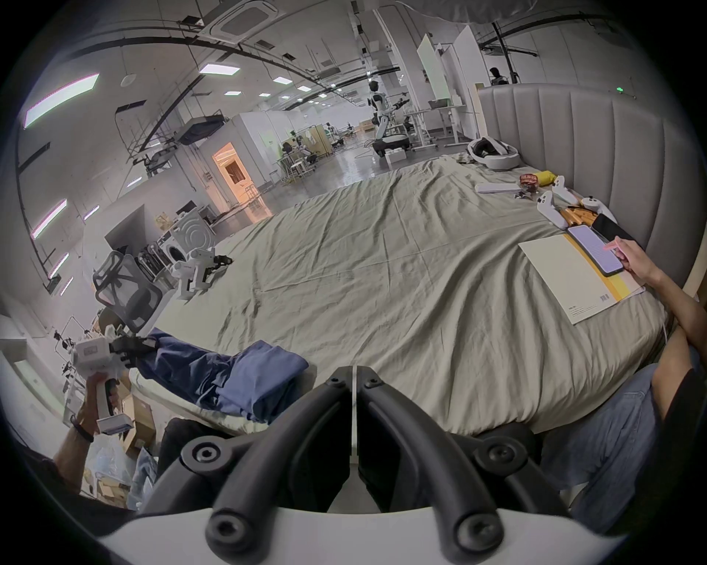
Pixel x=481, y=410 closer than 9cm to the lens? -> no
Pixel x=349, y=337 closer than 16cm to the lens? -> no
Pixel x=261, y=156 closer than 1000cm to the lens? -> yes
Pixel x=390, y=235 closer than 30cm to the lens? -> no
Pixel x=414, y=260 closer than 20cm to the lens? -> no
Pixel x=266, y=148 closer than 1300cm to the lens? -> yes
